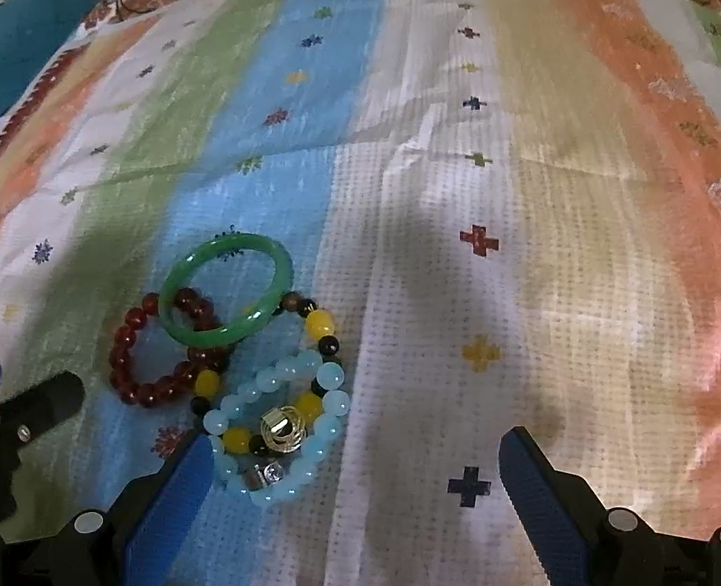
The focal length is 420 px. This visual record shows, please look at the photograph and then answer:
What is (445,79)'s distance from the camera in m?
0.274

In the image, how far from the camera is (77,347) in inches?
8.57

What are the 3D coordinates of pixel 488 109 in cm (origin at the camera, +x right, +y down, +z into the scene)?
(8.3, -12.2, 25.0)

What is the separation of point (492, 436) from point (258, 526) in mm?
106

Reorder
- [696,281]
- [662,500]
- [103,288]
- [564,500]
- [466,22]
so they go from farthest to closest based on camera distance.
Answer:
1. [466,22]
2. [103,288]
3. [696,281]
4. [662,500]
5. [564,500]

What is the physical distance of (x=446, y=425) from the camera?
0.162m

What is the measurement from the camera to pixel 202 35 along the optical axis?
15.55 inches

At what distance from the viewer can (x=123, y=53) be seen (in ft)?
1.425

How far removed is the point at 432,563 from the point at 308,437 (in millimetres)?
73

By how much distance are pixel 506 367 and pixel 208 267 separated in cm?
16.7

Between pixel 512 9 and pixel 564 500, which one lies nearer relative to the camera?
pixel 564 500

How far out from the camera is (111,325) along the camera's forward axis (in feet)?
0.732

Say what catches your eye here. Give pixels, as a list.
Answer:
- dark red bead bracelet (157, 353)
- pale blue bead bracelet (289, 436)
- green bangle (226, 291)

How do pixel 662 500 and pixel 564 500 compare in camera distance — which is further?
pixel 662 500

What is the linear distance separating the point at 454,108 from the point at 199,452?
247 mm

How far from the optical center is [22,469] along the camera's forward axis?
17.6 centimetres

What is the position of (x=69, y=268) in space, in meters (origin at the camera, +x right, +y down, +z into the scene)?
(-0.212, -0.023, 0.255)

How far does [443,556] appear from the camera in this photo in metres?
0.136
